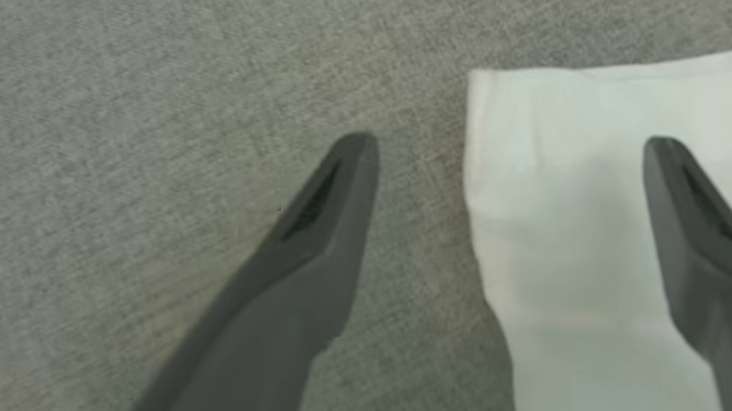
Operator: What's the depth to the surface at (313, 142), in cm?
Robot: 12.6 cm from the camera.
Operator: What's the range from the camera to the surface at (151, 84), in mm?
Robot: 136 mm.
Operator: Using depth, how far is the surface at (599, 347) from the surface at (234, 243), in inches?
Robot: Just about 2.7 in.
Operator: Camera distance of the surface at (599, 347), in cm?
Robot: 11.3 cm from the camera.
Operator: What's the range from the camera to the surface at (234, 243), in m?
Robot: Roughly 0.128 m from the viewpoint.
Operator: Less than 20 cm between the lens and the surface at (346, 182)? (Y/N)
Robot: Y
